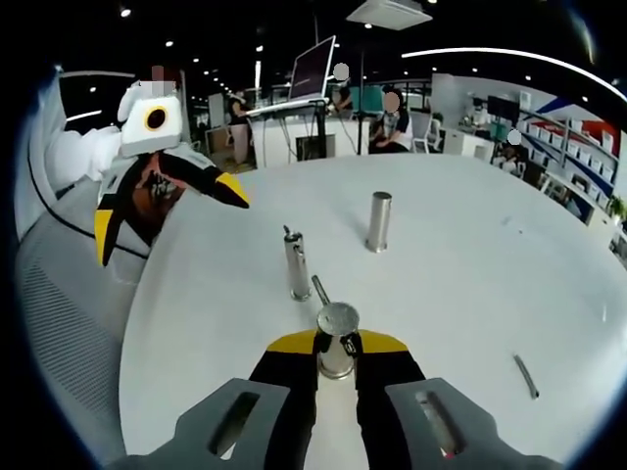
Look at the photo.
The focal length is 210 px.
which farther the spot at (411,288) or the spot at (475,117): spot at (475,117)
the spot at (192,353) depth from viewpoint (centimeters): 12.5
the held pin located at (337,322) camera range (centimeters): 8.9
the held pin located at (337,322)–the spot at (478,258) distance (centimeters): 22.1
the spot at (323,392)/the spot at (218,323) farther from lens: spot at (218,323)
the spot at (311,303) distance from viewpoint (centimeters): 17.4
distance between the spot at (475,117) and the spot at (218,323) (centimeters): 475.5
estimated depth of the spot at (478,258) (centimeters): 20.9
